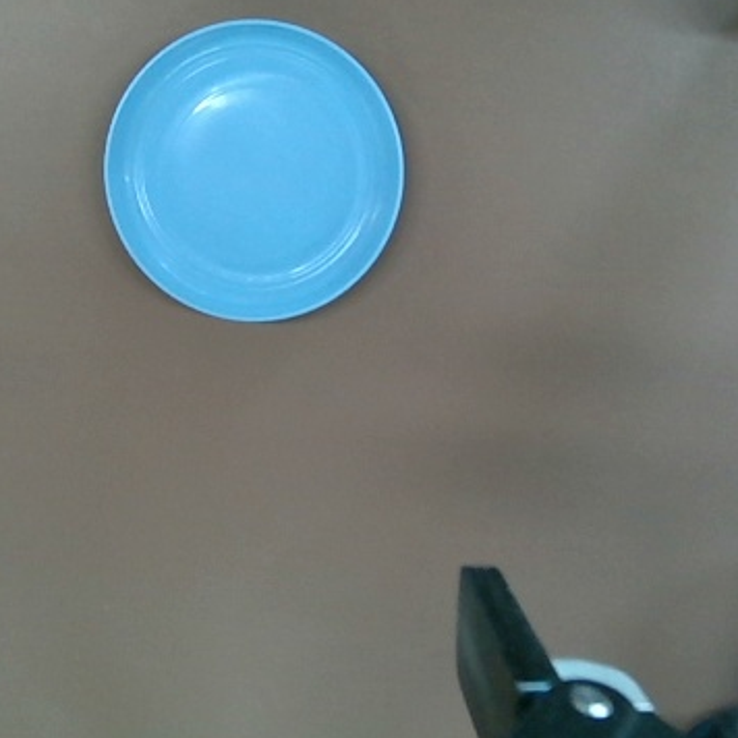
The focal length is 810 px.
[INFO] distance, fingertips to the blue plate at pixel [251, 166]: 41 centimetres
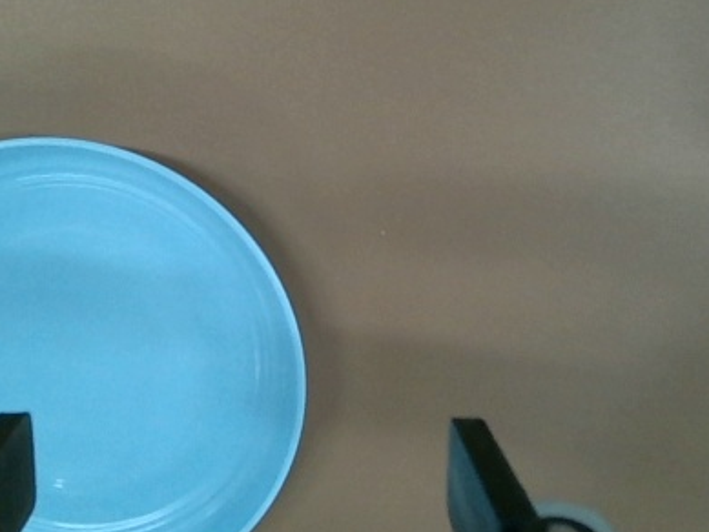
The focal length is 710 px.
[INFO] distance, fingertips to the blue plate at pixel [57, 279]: 16 centimetres
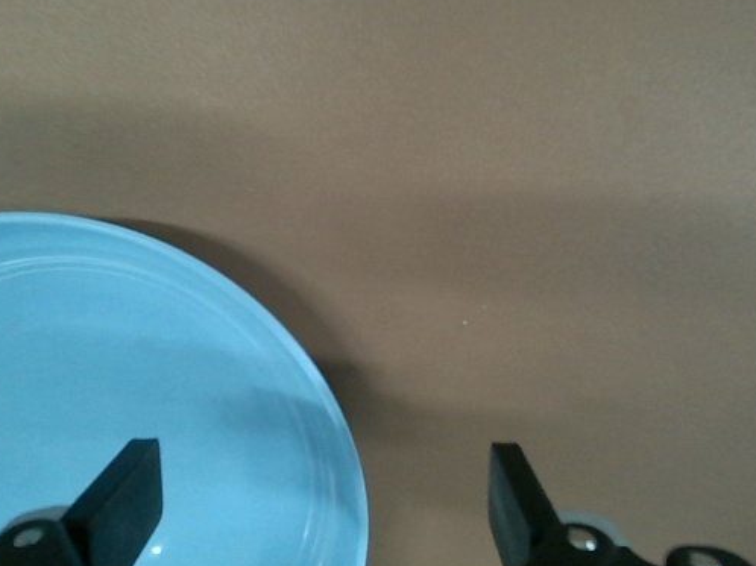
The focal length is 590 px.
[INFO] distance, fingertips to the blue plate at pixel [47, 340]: 11 centimetres
